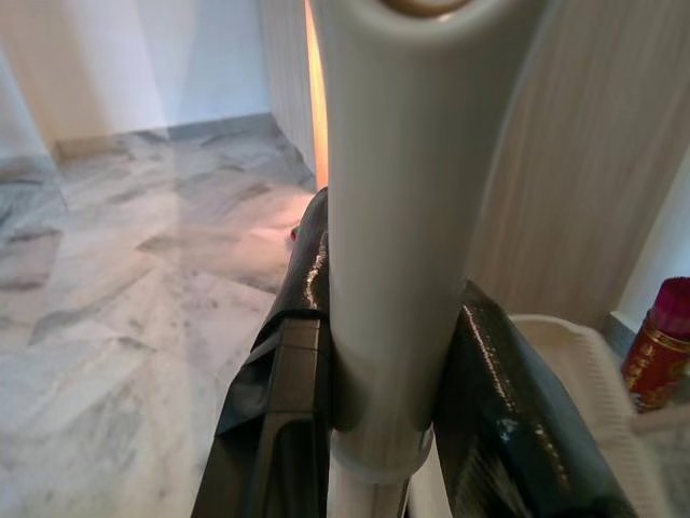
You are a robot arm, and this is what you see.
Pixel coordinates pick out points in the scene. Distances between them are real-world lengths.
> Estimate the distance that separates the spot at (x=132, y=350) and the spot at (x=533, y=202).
39 inches.
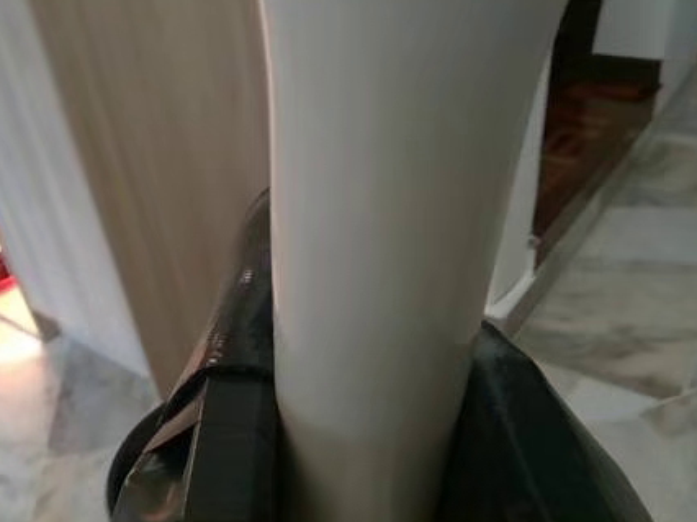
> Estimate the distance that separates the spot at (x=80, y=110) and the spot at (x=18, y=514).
25 inches.
